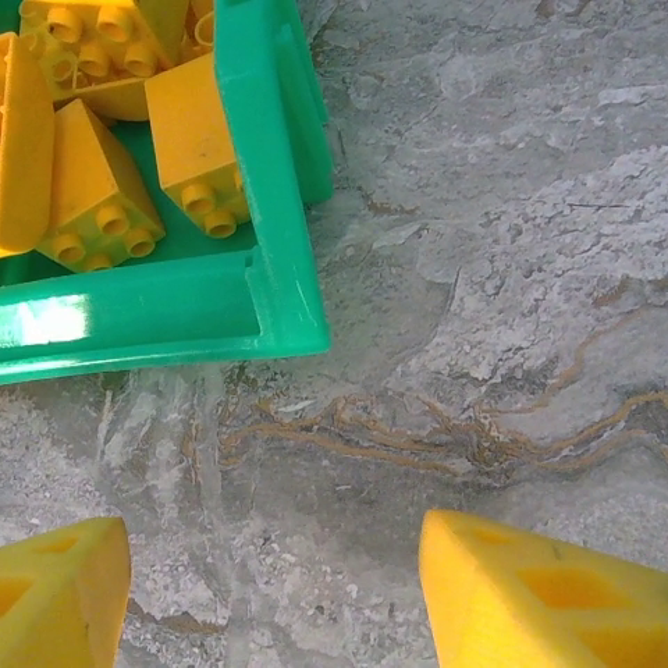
<question>Could you tell me the side and height adjustment to line the gripper up with the green bin at (287, 210)? Give it in meters.</question>
<answer>0.003 m right and 0.048 m up</answer>
<question>Along the gripper's pointing direction, how far is the fingertip plane from the green bin at (287, 210)? Give it in meters.</question>
<answer>~0.040 m</answer>
